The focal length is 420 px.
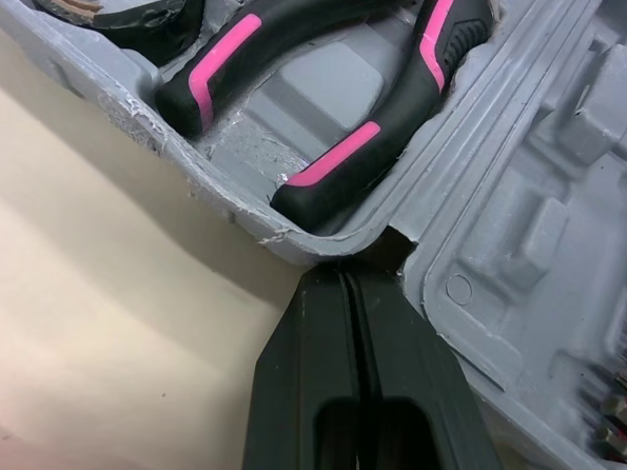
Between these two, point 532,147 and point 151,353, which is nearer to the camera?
point 151,353

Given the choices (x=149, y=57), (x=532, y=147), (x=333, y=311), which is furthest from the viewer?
(x=532, y=147)

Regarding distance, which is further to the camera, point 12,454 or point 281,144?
point 281,144

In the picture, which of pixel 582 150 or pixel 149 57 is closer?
pixel 149 57

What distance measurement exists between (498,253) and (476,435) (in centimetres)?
5.8

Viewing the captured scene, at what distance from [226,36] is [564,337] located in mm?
111

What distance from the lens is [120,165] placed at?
97mm

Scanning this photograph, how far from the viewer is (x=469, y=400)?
58 millimetres

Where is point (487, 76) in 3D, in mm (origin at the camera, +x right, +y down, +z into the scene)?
(45, -41, 108)

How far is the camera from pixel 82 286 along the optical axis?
0.088 meters

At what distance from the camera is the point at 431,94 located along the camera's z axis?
101 millimetres

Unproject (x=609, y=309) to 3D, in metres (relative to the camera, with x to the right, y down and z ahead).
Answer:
(0.082, 0.021, 0.114)

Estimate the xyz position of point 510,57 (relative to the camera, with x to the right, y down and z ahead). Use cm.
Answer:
(5.5, -5.0, 11.6)

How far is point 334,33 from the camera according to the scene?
114 millimetres

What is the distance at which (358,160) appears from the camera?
0.088 m

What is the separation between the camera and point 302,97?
4.15 inches

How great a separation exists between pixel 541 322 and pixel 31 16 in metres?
0.131

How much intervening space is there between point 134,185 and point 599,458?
12.1 cm

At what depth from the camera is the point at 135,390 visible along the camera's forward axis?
83 mm

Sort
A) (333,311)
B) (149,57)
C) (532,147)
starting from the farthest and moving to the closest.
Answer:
(532,147), (149,57), (333,311)

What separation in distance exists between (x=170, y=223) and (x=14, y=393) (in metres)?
0.045

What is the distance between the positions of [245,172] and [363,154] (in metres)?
0.027

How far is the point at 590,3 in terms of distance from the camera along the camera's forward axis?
0.444ft
